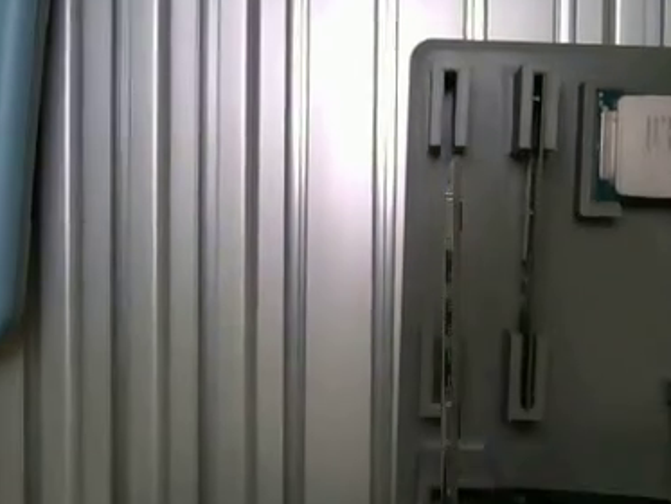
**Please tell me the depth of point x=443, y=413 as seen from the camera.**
28.7 cm from the camera.

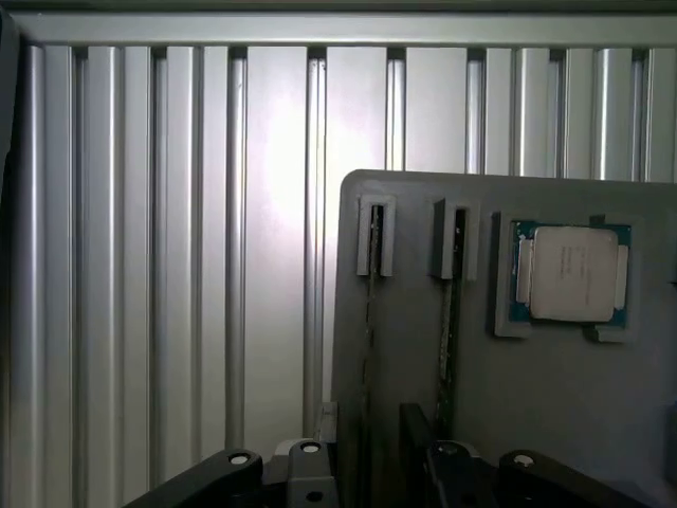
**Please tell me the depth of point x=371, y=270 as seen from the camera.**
17.6 cm from the camera.

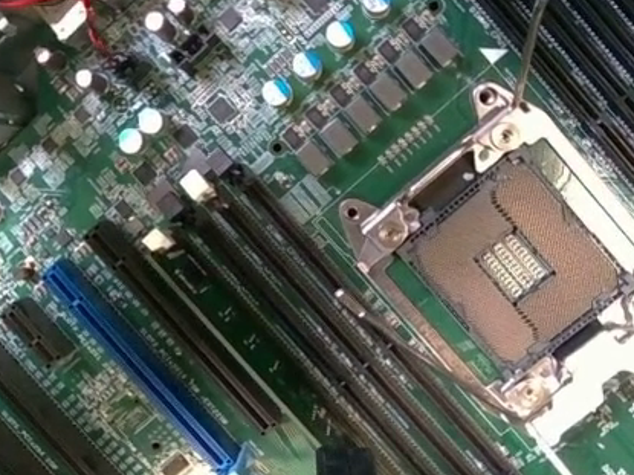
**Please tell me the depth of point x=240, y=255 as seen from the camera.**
19.9 cm from the camera.

